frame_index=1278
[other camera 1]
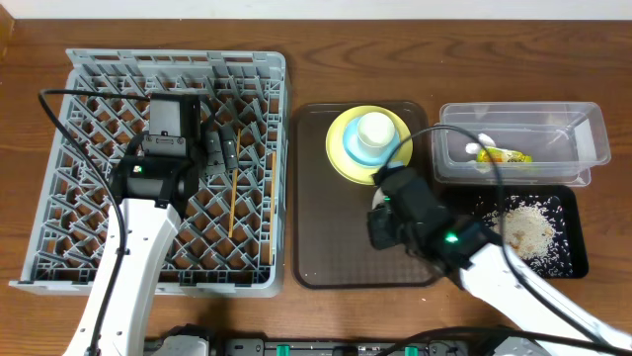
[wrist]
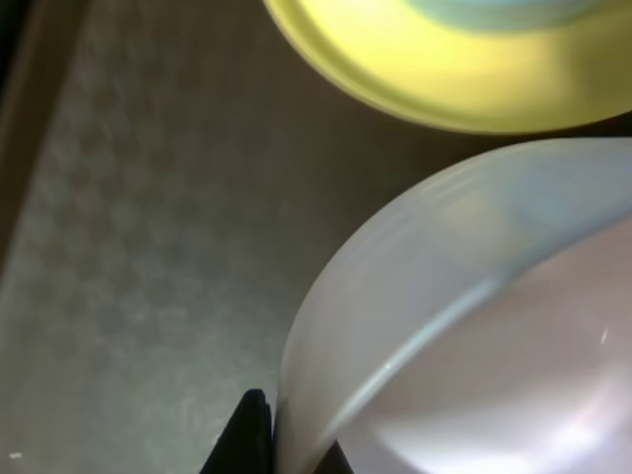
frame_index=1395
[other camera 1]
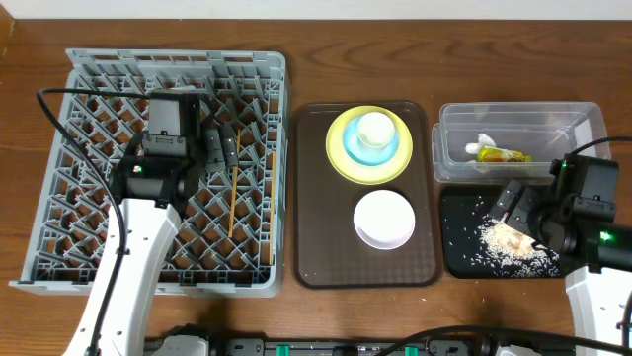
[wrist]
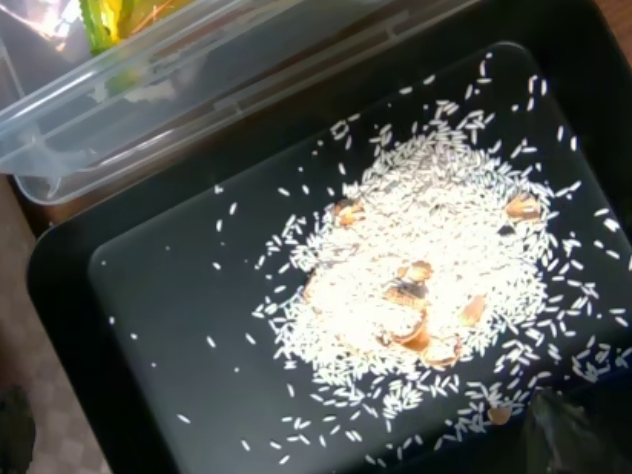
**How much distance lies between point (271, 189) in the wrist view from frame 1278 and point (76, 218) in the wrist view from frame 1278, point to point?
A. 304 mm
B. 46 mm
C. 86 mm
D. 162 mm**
C. 86 mm

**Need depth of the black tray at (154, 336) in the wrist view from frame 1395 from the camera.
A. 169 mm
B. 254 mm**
B. 254 mm

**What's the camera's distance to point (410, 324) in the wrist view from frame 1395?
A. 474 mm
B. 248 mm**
B. 248 mm

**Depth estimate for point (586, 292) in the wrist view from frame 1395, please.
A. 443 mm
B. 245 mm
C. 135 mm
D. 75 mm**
B. 245 mm

